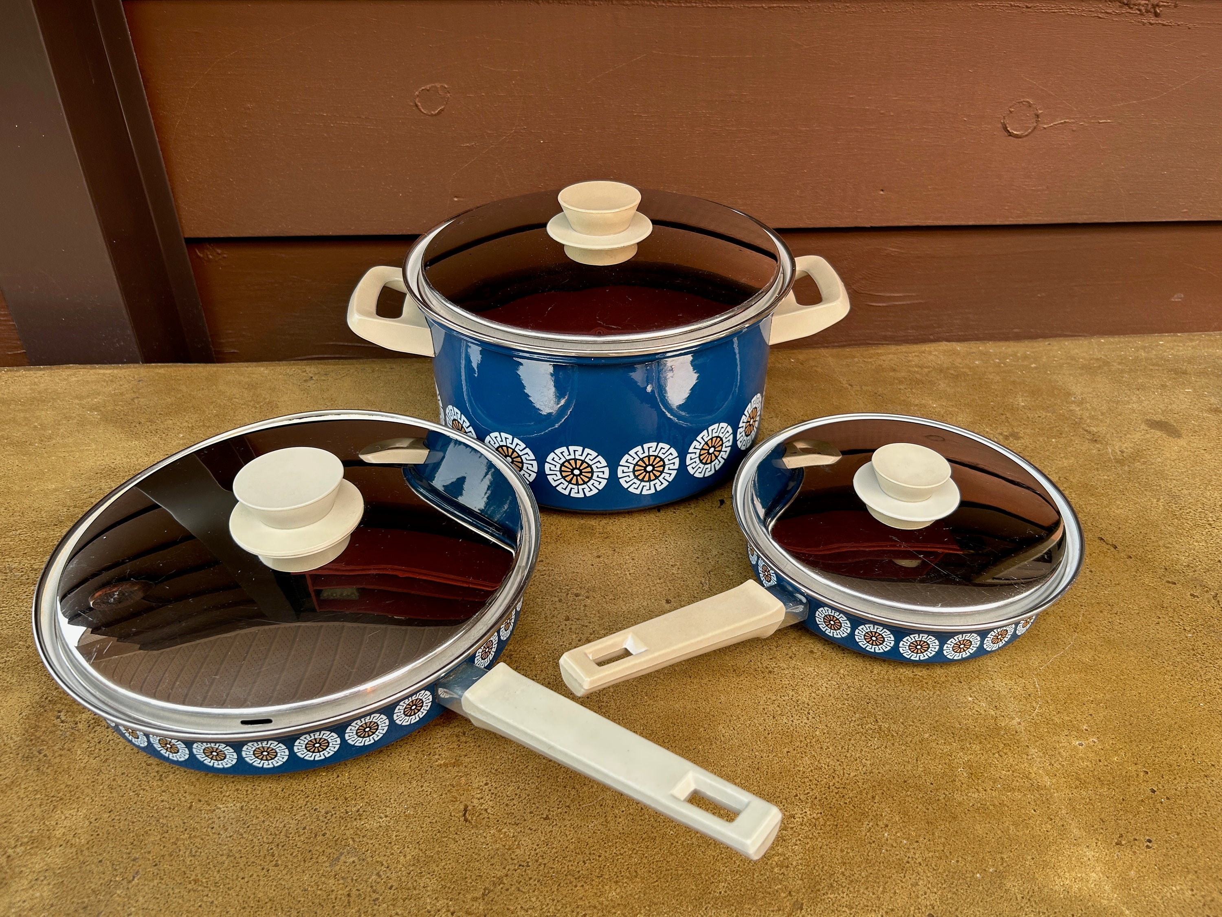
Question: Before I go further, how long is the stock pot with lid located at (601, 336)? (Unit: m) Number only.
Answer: 0.325

